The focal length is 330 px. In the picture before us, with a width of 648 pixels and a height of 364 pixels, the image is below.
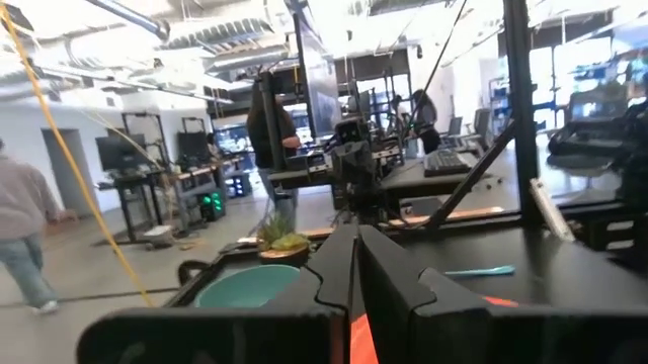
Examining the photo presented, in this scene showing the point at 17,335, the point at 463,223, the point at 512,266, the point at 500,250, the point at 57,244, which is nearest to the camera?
the point at 512,266

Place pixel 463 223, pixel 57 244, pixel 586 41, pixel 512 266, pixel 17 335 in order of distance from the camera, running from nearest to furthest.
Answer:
1. pixel 512 266
2. pixel 463 223
3. pixel 17 335
4. pixel 586 41
5. pixel 57 244

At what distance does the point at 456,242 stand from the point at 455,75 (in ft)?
15.01

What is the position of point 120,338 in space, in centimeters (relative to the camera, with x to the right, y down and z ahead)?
(-2.2, 1.7, 3.5)

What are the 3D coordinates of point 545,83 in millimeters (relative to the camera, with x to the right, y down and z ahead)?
(2785, -1296, 4132)

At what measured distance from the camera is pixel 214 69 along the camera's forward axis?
5.12 m

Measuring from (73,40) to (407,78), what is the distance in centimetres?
451.3

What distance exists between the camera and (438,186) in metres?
1.06

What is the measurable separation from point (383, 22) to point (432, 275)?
521.6 cm

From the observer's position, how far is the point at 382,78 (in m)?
4.87

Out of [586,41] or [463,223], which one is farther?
[586,41]

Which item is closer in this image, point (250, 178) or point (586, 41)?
point (586, 41)

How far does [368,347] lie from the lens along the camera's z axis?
38.3 centimetres

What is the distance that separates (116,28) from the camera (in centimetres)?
425.9

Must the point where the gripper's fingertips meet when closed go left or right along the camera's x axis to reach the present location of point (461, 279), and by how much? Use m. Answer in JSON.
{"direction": "right", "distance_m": 0.210}

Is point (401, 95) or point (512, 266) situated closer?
point (512, 266)

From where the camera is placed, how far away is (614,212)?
70.6cm

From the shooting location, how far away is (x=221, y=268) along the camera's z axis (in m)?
0.75

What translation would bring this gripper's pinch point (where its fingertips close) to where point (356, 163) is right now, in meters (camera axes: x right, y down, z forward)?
(0.044, -0.058, 0.477)

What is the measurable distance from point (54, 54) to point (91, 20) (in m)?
0.71

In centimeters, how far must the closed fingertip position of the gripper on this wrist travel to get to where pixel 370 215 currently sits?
66.8

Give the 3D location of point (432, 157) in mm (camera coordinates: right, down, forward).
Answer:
(444, -116, 1368)

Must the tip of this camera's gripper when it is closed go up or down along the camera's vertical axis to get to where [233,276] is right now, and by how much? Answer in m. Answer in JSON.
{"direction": "down", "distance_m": 0.126}

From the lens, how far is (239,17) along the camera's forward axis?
4.13 m

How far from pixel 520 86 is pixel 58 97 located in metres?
5.46

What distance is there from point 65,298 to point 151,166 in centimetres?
180.3

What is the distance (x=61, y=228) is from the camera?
4846 mm
